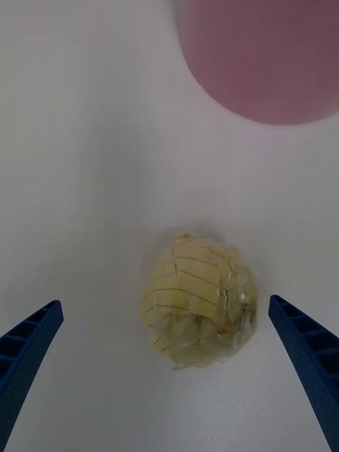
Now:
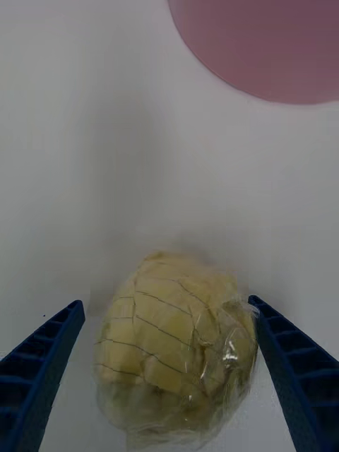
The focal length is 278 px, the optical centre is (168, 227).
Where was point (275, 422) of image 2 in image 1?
[267, 369]
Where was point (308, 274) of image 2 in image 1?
[292, 256]
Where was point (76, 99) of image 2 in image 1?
[111, 120]
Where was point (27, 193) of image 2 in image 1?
[73, 192]
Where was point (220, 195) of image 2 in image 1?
[223, 195]
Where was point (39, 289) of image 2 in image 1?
[82, 266]
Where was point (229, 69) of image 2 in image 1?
[229, 100]
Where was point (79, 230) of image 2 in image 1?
[114, 221]
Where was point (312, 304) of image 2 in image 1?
[295, 278]
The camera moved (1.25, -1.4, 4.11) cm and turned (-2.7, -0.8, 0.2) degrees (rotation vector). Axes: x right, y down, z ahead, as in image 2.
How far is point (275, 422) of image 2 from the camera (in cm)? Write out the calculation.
Same point in image 1: (267, 369)
Lens distortion: small
With the camera's turn undone = (267, 369) rotated by (2.7, 0.8, -0.2) degrees = (270, 353)
Shift in y = 353 - 422 = -69 px
Pixels from centre = 353 - 227 = 126 px
Depth = (focal length * move down - pixels from centre * move ahead) / shift = (278 * (-1.4) - 126 * 4.11) / (-69) = (-389.2 - 517.86) / (-69) = -907.06 / (-69) = 13.1 cm
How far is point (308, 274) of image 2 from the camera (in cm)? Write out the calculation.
Same point in image 1: (292, 256)
Lens distortion: small
With the camera's turn undone = (292, 256) rotated by (2.7, 0.8, -0.2) degrees = (296, 243)
Shift in y = 243 - 274 = -31 px
Pixels from centre = 243 - 227 = 16 px
Depth = (focal length * move down - pixels from centre * move ahead) / shift = (278 * (-1.4) - 16 * 4.11) / (-31) = (-389.2 - 65.76) / (-31) = -454.96 / (-31) = 14.7 cm
